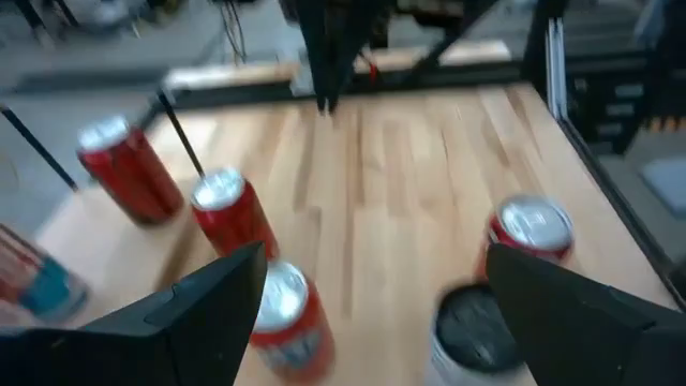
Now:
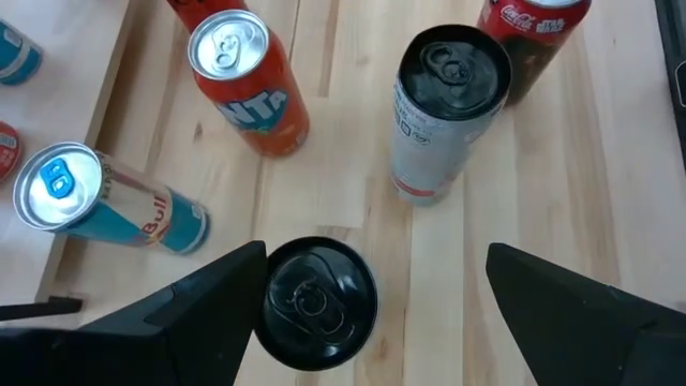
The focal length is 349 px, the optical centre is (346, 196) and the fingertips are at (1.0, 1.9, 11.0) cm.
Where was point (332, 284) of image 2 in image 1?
out of view
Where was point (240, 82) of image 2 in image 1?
[284, 332]
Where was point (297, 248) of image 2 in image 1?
out of view
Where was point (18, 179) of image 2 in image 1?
out of view
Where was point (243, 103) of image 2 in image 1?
[282, 348]
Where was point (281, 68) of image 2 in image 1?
[316, 311]
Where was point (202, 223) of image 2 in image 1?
out of view
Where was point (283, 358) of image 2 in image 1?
out of view
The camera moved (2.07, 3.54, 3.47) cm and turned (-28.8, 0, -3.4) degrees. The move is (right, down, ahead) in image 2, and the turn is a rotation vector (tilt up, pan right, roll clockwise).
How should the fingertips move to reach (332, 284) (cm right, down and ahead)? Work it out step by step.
Match in image 1: out of view, so can't triangulate
Estimated depth: about 14.4 cm
Right of the camera = (x - centre x) * depth / focal length = (332 - 346) * 14.4 / 349 = -0.6 cm
Down from the camera = (y - centre y) * depth / focal length = (284 - 196) * 14.4 / 349 = 3.6 cm
Offset = (right, down, depth) - fingertips = (-0.6, 3.6, 14.4) - (1.0, 1.9, 11.0) = (-1.6, 1.7, 3.4) cm
Between the fingers? no
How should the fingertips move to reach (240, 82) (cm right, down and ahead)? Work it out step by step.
Match in image 1: (284, 332)
Lens distortion: small
With the camera's turn undone = (284, 332) rotated by (28.8, 0, 3.4) degrees = (285, 146)
Shift in y = 146 - 82 = 64 px
Pixels from centre = 146 - 196 = -50 px
Depth = (focal length * move down - pixels from centre * move ahead) / shift = (349 * 3.54 - (-50) * 3.47) / 64 = (1235.46 - (-173.5)) / 64 = 1408.96 / 64 = 22.0 cm
Right of the camera = (x - centre x) * depth / focal length = (240 - 346) * 22.0 / 349 = -6.7 cm
Down from the camera = (y - centre y) * depth / focal length = (82 - 196) * 22.0 / 349 = -7.2 cm
Offset = (right, down, depth) - fingertips = (-6.7, -7.2, 22.0) - (1.0, 1.9, 11.0) = (-7.7, -9.1, 11.0) cm
Between the fingers? no
